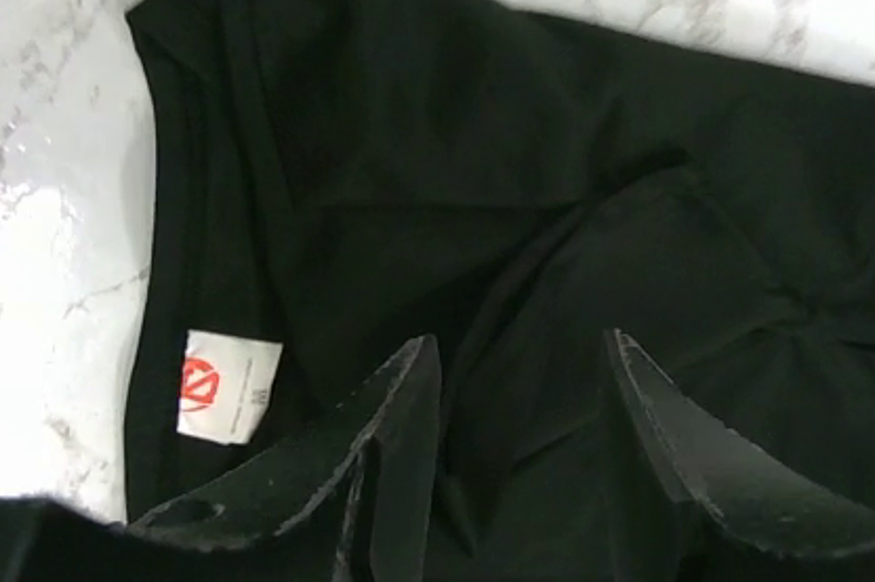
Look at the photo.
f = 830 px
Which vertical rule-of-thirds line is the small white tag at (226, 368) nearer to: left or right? Left.
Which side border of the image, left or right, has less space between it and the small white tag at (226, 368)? Left.
